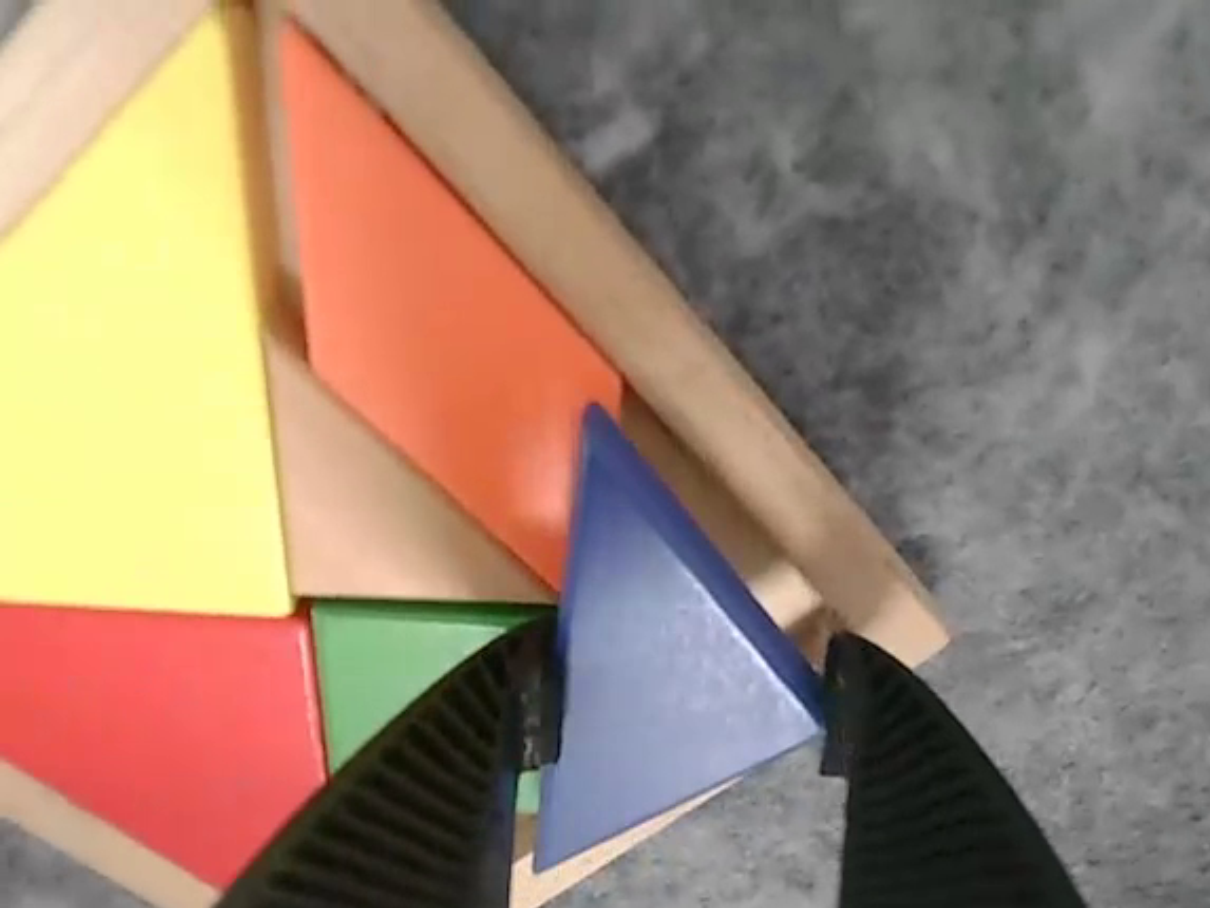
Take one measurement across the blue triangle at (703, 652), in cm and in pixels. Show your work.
Physical span ≈ 3.0 cm
Edge pixels: (559, 637), (807, 663)
Apparent span = √((807 − 559)² + (663 − 637)²) = 249 px
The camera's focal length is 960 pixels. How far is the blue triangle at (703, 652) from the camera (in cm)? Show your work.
Depth = focal length × physical span / apparent span = 960 × 3.0 / 249 = 11.6 cm
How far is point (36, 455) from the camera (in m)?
0.122
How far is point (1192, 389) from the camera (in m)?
0.125
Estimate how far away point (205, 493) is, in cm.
12.4
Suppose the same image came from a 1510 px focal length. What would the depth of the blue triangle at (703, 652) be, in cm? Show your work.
Depth = focal length × physical span / apparent span = 1510 × 3.0 / 249 = 18.2 cm
